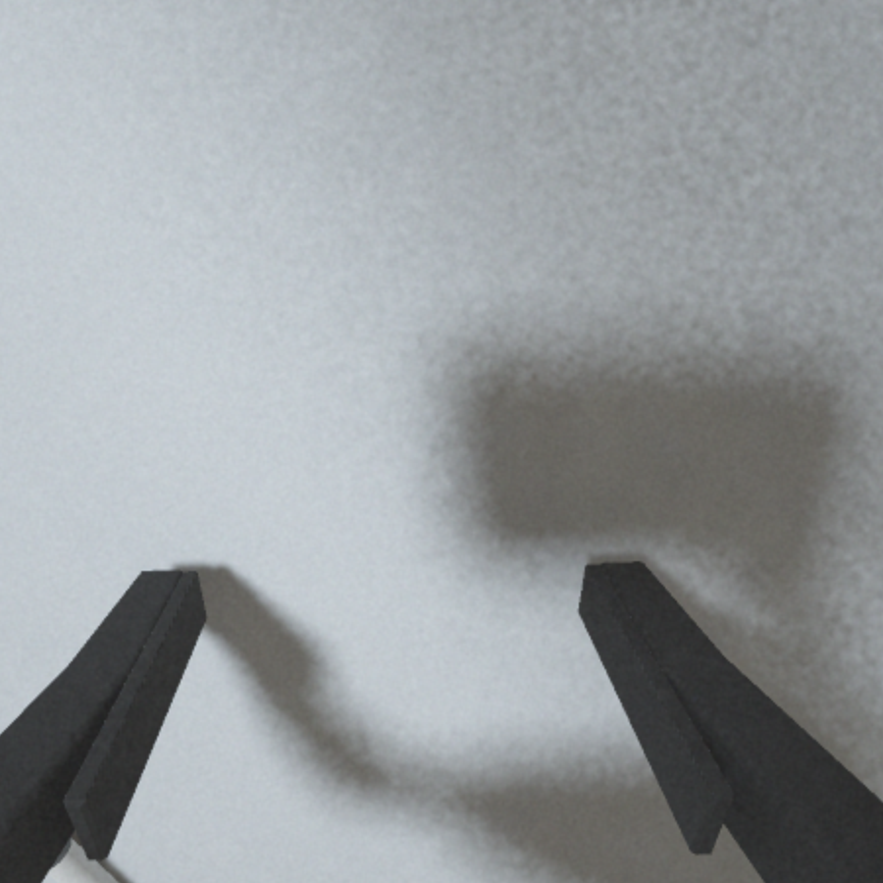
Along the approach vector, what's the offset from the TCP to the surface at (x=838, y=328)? Estimated 0.008 m.
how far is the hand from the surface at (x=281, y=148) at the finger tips 0.069 m from the fingertips.
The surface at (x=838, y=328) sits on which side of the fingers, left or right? Right, judging by the image.
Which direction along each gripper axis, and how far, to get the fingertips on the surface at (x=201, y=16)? Travel 0.024 m to the left, 0.081 m up and 0.008 m forward.
